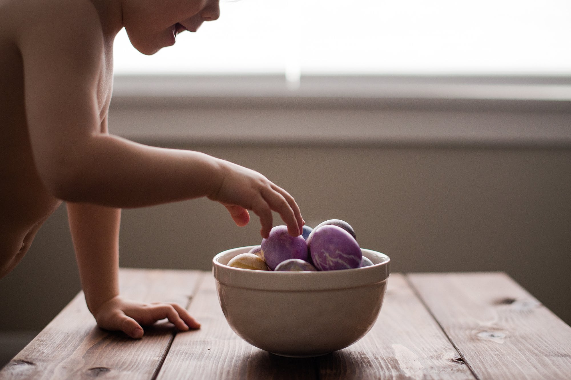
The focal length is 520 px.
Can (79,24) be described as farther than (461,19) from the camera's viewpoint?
No

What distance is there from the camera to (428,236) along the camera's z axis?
4.66ft

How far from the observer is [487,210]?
141 centimetres

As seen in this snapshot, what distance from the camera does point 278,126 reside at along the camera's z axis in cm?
135

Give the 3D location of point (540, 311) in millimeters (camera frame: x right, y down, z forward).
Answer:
(385, 184, 781)

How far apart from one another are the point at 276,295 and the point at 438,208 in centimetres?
97

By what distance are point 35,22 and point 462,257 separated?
1206 mm

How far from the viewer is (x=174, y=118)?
4.46 ft

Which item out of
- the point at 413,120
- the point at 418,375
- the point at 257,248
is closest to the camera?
the point at 418,375

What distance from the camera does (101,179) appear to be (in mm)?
526

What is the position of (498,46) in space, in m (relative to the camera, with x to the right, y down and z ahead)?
(0.59, -0.40, 1.42)

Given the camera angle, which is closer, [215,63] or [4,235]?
[4,235]

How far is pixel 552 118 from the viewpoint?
1.33 m

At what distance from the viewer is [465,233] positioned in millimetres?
1415

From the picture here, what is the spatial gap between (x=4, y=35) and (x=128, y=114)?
2.51 ft

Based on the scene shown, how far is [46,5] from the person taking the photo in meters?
0.58

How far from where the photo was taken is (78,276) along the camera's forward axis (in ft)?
4.74

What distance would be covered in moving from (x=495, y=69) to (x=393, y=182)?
0.42 meters

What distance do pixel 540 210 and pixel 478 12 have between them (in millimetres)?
566

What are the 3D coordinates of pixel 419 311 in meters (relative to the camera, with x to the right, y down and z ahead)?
(0.21, 0.19, 0.79)

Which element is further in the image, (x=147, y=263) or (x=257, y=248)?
(x=147, y=263)

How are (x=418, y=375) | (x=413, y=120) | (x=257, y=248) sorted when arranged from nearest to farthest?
(x=418, y=375), (x=257, y=248), (x=413, y=120)

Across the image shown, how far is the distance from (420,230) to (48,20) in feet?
3.62
